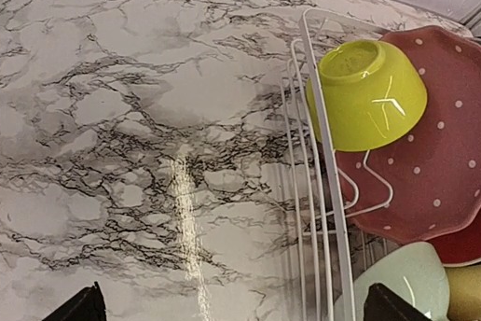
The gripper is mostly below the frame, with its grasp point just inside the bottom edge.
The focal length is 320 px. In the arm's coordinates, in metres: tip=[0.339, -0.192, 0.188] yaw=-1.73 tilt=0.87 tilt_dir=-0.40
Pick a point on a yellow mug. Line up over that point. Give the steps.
Yellow mug: pixel (480, 287)
Going straight down, the gripper lands at: (178, 286)
Offset right in the image ~ 0.235 m
Offset up in the image ~ -0.028 m
Image right, in the arm's axes = (cos(yaw), sin(yaw)) = (cos(-1.73), sin(-1.73)) = (-0.159, -0.987)
Image up, in the arm's axes = (-sin(yaw), cos(yaw)) = (0.987, -0.159)
Move = offset right * image right + offset up * image up = 0.235 * (-0.159, -0.987) + (-0.028) * (0.987, -0.159) = (-0.065, -0.227) m
New position = tip + move = (0.339, -0.192) + (-0.065, -0.227) = (0.274, -0.419) m
Distance to move = sqrt((-0.065)**2 + (-0.227)**2) = 0.236 m
Lined up already (within 0.02 m)? 0.236 >= 0.02, so no
